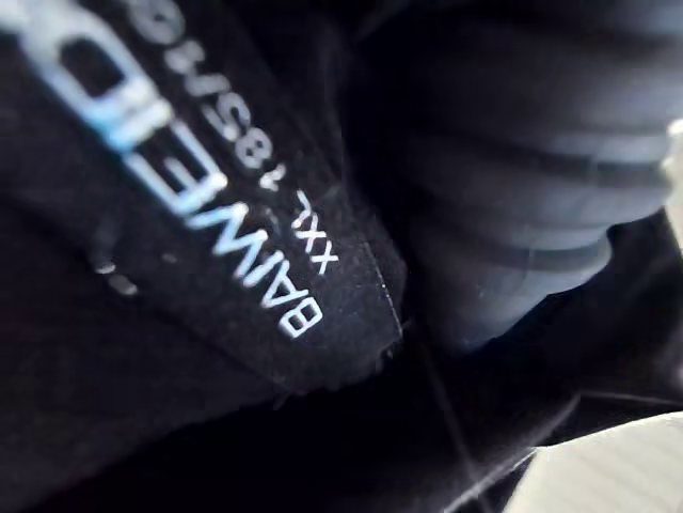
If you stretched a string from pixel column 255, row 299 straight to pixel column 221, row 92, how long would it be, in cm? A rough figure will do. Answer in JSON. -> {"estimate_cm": 3}
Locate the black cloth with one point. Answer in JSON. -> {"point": [160, 322]}
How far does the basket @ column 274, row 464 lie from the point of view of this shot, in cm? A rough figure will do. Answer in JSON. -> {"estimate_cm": null}
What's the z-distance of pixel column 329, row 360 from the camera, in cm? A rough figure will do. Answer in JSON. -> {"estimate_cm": 7}
